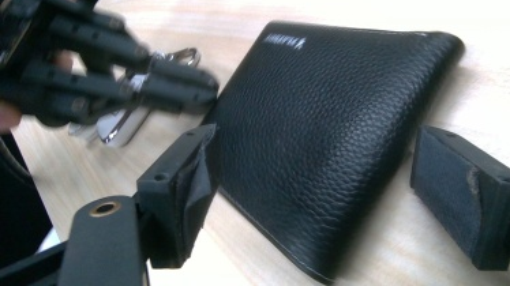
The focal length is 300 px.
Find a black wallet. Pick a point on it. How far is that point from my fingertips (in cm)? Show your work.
Where the fingertips would meet: at (312, 139), depth: about 11.2 cm
Black wallet: at (330, 89), depth: about 12.8 cm
Ahead = object depth - fingertip depth = 12.8 - 11.2 = 1.6 cm
Right of the fingertips: about 0.9 cm
Down from the fingertips: about -2.1 cm
Straight-line distance = sqrt(ahead^2 + right^2 + down^2) = sqrt(1.6^2 + 0.9^2 + (-2.1)^2) = 2.8 cm
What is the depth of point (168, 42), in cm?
26.9
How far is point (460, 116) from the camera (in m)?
0.112
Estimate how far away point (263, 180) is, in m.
0.127
